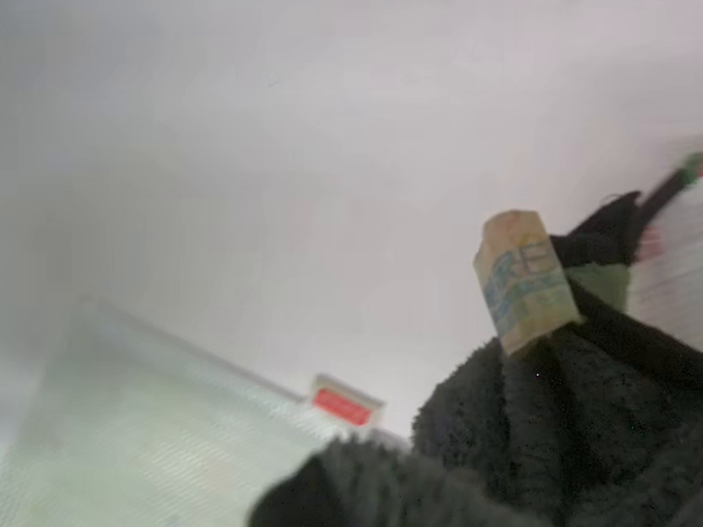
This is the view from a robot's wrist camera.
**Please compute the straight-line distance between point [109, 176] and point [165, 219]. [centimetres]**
3.6

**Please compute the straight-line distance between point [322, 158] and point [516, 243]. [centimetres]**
17.3

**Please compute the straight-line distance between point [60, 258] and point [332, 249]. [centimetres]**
12.4

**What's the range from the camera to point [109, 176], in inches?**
11.9

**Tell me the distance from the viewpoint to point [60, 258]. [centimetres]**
29.8

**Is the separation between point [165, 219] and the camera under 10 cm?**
No

